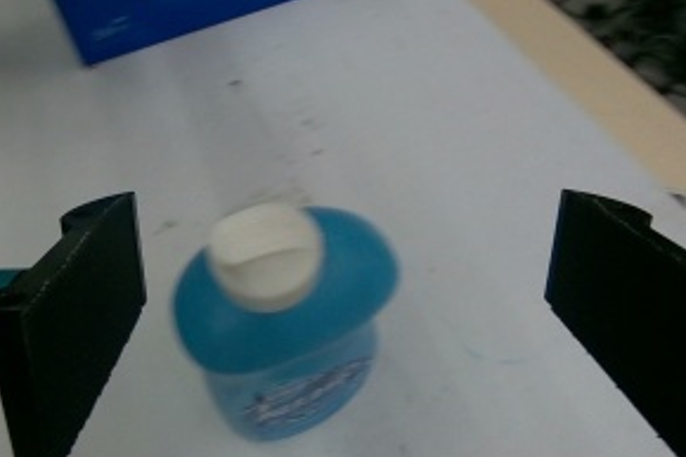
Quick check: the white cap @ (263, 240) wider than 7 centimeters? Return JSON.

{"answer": false}

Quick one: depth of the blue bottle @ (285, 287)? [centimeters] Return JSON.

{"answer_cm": 14.0}

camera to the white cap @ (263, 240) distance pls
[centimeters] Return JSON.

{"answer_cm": 13.5}

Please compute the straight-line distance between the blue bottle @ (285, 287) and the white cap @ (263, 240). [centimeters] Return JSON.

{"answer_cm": 1.5}

